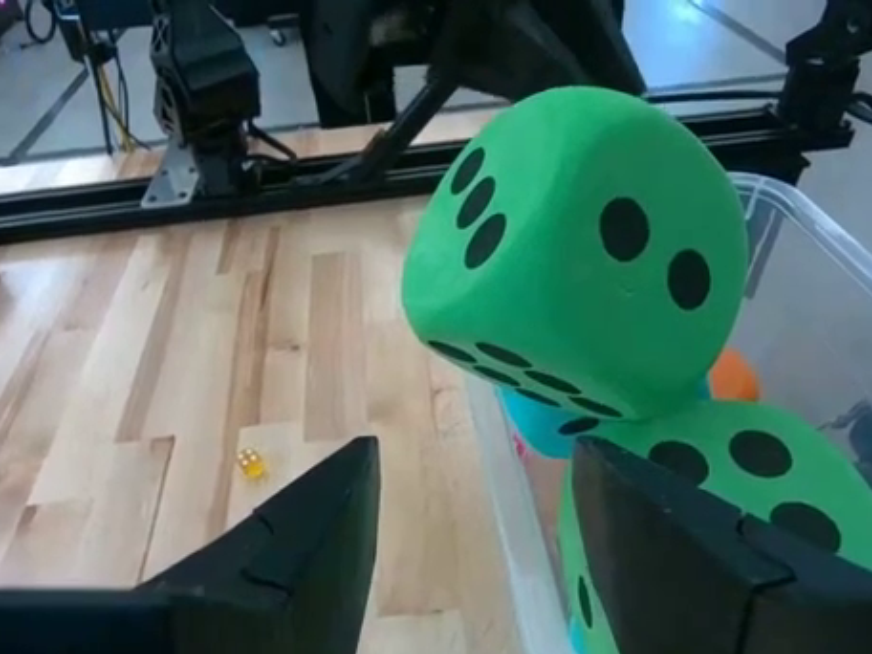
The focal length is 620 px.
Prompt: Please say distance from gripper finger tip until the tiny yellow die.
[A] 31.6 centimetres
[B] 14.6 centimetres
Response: A

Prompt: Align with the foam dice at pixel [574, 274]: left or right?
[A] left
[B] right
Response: B

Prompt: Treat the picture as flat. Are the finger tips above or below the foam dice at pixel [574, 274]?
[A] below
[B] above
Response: A

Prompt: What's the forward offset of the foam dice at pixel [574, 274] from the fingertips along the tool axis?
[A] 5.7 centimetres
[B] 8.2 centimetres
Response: A

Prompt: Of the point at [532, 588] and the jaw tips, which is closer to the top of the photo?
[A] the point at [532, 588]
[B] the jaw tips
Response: B

